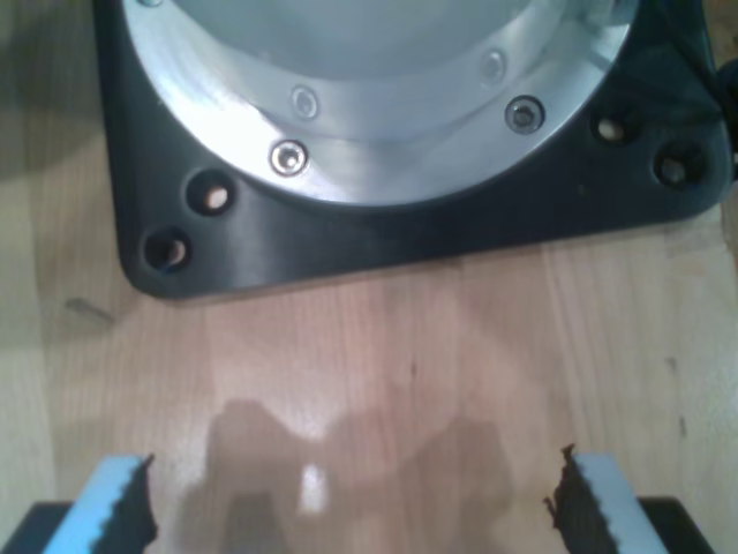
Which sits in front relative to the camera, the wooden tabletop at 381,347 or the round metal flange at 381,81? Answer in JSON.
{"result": "round metal flange"}
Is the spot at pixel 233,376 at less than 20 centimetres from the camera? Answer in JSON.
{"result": true}
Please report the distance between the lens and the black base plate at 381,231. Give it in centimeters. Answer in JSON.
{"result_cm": 15.6}
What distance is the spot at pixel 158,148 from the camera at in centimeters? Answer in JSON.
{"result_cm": 17.5}
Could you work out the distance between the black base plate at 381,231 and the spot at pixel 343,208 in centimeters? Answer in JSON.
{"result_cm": 1.0}
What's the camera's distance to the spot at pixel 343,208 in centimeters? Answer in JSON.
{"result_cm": 15.8}
